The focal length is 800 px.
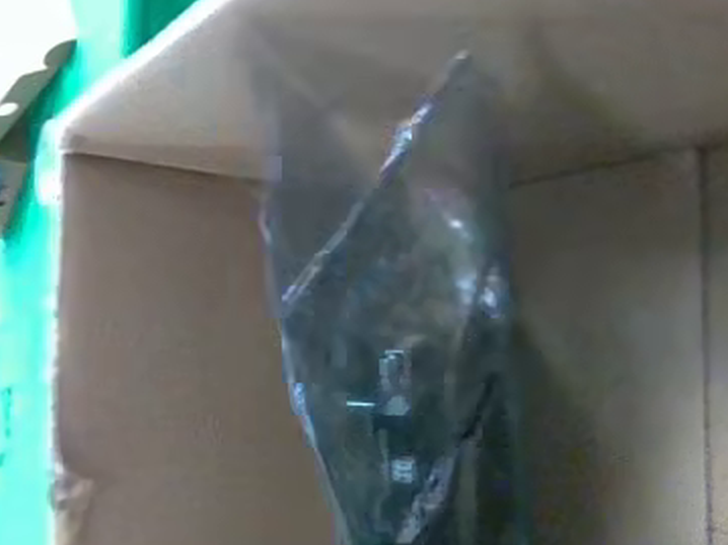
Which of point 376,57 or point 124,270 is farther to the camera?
point 124,270

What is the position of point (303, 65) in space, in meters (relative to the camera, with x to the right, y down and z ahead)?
(-0.014, -0.046, 0.178)

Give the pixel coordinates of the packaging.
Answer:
(400,390)

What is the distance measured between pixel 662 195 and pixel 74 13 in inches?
31.43

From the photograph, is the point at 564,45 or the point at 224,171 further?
the point at 224,171

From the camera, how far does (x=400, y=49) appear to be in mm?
169

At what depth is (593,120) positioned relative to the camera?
0.22 m

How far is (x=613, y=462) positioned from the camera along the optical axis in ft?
0.88

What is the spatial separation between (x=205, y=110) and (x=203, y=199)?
62 millimetres

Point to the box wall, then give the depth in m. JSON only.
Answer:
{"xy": [165, 406], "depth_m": 0.256}

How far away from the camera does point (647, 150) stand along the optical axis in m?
0.25

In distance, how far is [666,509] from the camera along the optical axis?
9.92 inches

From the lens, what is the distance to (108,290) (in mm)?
247

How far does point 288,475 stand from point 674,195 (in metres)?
0.16

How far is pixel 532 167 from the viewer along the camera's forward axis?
0.863ft

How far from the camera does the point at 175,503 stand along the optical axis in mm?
256

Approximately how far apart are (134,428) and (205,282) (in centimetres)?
5.3

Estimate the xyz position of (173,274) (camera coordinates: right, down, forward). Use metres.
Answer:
(-0.063, 0.001, 0.260)

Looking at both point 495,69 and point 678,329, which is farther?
point 678,329
